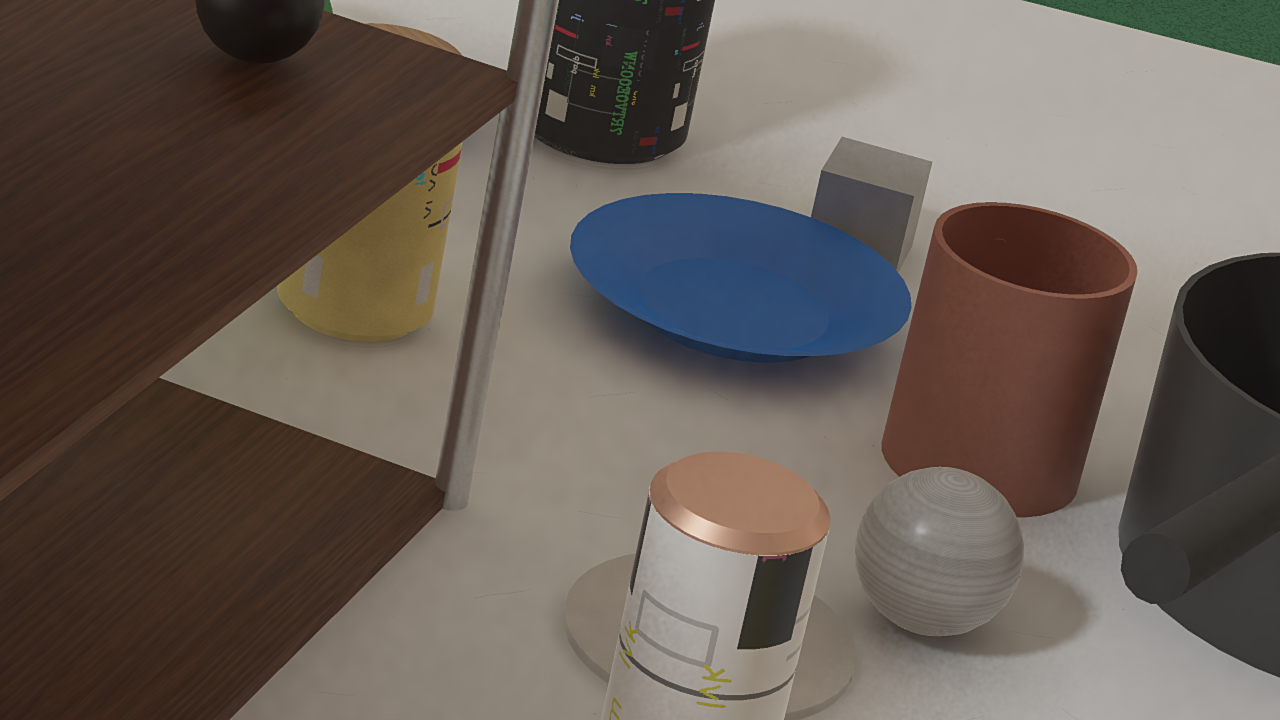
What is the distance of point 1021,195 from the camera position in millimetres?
1535

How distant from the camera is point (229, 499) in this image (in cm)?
116.5

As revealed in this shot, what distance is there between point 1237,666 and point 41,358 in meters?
0.49

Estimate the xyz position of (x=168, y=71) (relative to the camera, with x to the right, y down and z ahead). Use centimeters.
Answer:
(-15.0, -9.2, 108.0)

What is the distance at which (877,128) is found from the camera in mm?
1574

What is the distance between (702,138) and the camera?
1.53 meters

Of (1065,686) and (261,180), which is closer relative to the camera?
(261,180)

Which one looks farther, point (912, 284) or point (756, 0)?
point (756, 0)

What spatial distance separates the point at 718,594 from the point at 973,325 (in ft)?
1.00

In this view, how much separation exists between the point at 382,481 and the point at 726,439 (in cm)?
15.2

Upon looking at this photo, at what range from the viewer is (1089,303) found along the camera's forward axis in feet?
4.03

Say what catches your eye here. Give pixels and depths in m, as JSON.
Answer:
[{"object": "ball", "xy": [939, 551], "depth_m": 1.146}, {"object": "plate", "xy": [740, 276], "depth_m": 1.399}]

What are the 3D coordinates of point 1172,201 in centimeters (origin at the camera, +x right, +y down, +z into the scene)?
(24.6, -7.3, 156.0)

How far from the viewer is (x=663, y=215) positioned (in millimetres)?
1413

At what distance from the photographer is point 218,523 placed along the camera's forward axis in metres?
1.15

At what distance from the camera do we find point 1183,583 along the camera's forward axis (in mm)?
1011

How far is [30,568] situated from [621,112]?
17.56 inches
